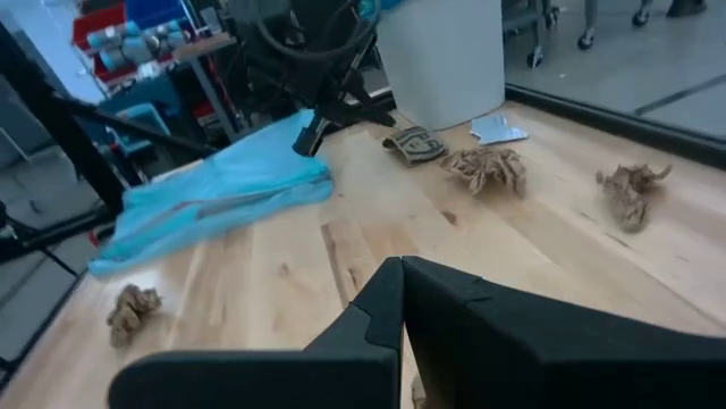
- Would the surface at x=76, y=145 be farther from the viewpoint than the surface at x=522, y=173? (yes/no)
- Yes
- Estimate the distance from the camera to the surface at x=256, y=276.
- 16.2 in
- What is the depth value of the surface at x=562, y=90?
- 98.6 in
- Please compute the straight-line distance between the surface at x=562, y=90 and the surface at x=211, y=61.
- 96.1 in
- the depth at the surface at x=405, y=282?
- 3.5 in
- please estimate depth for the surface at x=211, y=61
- 100.5 in
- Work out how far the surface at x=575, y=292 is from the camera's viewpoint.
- 10.7 in
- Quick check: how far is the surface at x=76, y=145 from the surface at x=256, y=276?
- 19.3 in
